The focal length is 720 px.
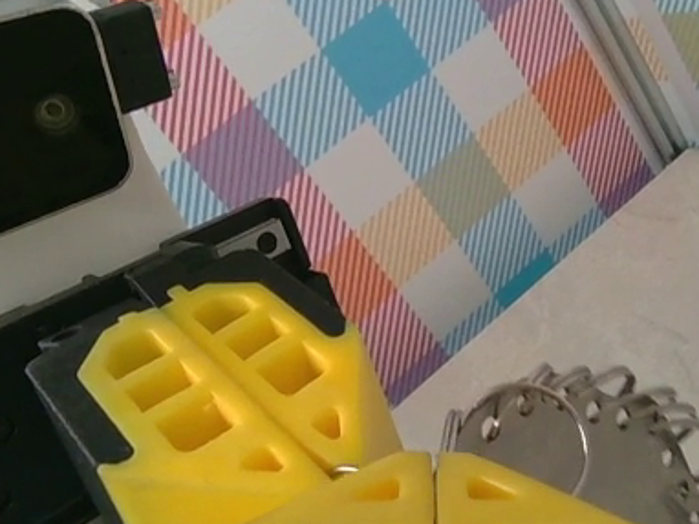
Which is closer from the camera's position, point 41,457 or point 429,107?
point 41,457

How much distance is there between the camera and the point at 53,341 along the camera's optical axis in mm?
155

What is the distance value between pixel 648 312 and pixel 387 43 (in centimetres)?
37.9

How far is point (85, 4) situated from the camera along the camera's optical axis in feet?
0.49

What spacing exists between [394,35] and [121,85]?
0.63 metres

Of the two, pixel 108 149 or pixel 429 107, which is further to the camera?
pixel 429 107

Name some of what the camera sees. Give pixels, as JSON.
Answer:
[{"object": "keyring", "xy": [624, 429]}]

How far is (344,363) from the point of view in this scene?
0.431 ft

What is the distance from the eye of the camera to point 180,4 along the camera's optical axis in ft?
2.25

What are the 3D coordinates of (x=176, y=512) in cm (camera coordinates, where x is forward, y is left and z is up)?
(11.2, 2.5, -3.7)

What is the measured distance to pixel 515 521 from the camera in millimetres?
73

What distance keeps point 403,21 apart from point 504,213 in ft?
0.82

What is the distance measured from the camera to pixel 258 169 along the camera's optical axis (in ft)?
2.44

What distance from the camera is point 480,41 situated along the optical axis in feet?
2.54

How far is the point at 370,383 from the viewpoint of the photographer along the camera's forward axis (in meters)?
0.13

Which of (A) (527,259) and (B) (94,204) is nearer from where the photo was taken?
(B) (94,204)

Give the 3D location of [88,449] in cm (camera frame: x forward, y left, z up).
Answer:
(12.1, 4.1, -3.0)

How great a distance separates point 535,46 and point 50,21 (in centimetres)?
73.1
